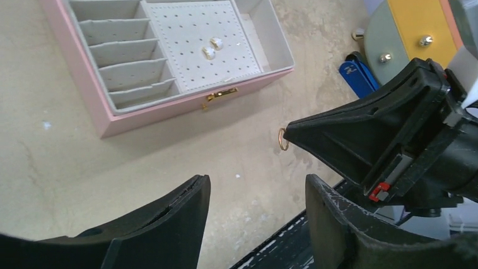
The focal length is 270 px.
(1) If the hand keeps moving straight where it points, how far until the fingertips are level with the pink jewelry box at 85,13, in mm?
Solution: The pink jewelry box at 85,13 is 150 mm ahead.
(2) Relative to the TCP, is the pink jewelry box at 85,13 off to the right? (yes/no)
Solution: no
